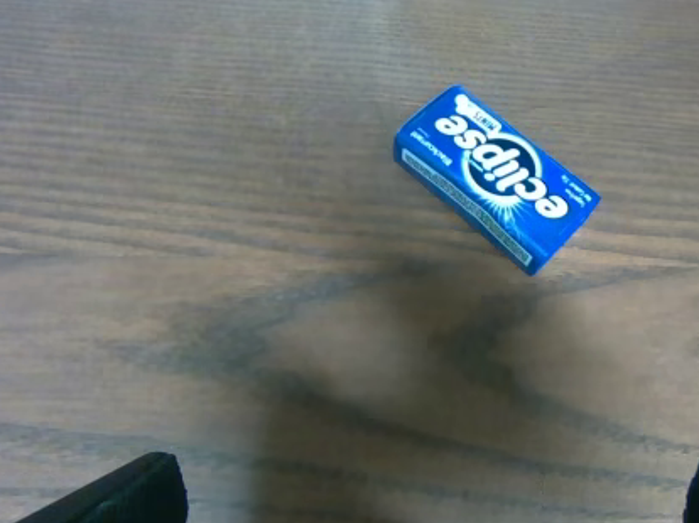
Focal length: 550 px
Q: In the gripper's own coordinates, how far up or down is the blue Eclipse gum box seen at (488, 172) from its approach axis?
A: 2.1 centimeters up.
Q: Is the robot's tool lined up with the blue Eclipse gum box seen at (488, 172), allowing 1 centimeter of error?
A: No.
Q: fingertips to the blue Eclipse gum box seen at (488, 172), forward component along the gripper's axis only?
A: 13.7 centimeters.
